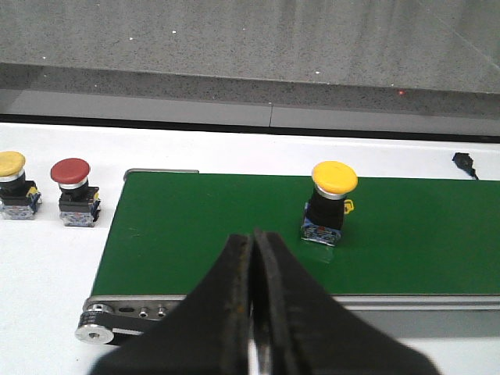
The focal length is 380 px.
Q: If the red button seen at [68, 171] is tapped gently on its right side as the camera sees it, so it shifts a bit, are the yellow button seen at [336, 177] and the red button seen at [68, 171] closer together or further apart afterwards?
A: further apart
Q: Going by the picture, should the yellow button seen at [336, 177] be shifted right or left to make it less off-centre?
A: left
